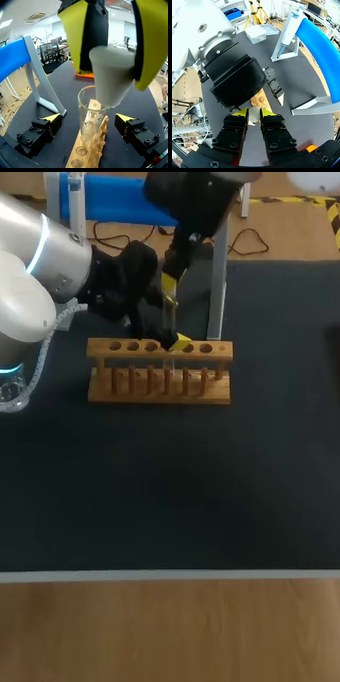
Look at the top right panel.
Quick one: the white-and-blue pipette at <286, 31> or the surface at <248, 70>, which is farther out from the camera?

the white-and-blue pipette at <286, 31>

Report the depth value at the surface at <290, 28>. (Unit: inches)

~5.8 inches

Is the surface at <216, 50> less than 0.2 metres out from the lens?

yep

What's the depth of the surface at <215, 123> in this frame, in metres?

~0.323 metres

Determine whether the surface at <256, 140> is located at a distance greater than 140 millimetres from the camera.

yep

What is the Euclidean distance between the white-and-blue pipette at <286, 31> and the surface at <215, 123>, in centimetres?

~51.4 centimetres

